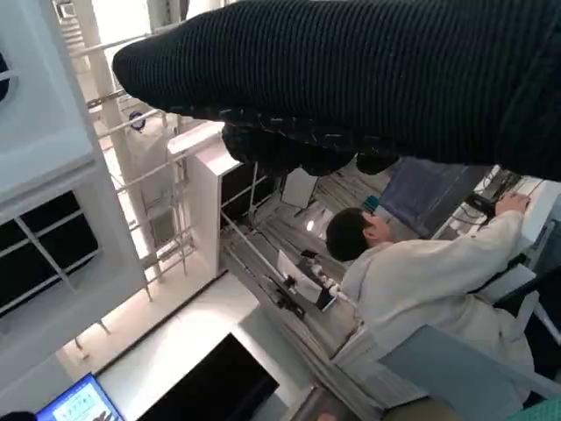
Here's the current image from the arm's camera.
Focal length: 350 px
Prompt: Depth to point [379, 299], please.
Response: about 95.7 cm

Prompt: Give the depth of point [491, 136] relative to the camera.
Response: about 5.2 cm

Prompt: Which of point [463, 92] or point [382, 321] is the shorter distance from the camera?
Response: point [463, 92]

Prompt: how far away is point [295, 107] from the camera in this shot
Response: about 6.5 cm

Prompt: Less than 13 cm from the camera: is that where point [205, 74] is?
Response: yes

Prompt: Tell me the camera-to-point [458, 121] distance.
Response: about 5.3 cm

